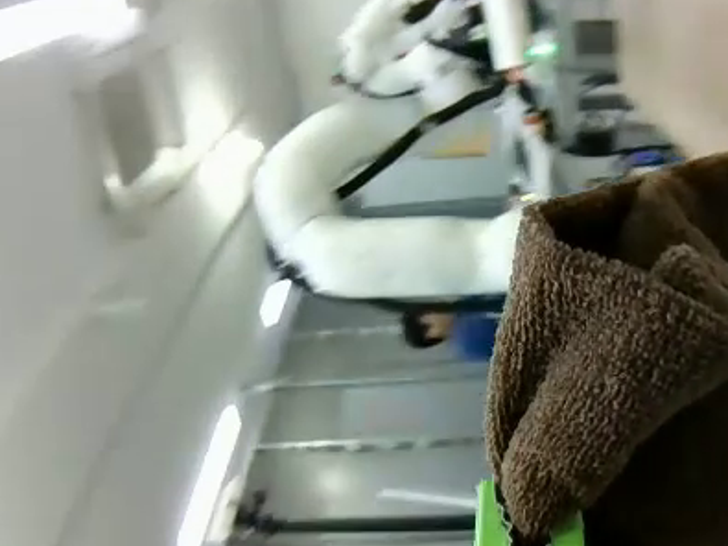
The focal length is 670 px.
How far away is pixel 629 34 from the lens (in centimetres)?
87.3

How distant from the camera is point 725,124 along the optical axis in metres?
0.597

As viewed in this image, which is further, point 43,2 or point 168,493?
point 168,493

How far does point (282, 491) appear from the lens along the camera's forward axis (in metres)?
3.677

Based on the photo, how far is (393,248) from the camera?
3.009ft

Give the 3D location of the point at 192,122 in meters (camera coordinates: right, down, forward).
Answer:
(-1.029, -0.909, 3.898)

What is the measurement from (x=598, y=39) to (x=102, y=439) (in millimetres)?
2460

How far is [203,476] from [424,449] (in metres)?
1.292

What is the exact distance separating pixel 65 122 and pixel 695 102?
257.0 cm

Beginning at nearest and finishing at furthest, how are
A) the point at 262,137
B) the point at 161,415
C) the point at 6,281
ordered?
1. the point at 6,281
2. the point at 161,415
3. the point at 262,137

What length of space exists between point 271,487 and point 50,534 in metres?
1.715

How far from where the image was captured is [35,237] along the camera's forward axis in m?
2.351

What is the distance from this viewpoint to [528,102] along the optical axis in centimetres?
261.2

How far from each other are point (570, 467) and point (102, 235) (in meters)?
2.978

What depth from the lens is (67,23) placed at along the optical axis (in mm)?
2645

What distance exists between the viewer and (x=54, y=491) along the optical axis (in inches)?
86.67

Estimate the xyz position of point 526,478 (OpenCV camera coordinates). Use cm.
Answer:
(2.9, 3.7, 11.5)

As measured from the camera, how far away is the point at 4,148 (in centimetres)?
219.6

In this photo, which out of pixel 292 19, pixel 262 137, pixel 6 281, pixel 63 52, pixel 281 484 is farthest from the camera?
pixel 292 19

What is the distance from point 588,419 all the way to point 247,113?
16.577 ft

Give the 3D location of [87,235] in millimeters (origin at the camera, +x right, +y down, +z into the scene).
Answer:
(-1174, -174, 2701)

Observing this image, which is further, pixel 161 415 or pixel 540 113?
pixel 161 415

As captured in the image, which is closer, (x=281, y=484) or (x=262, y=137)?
(x=281, y=484)
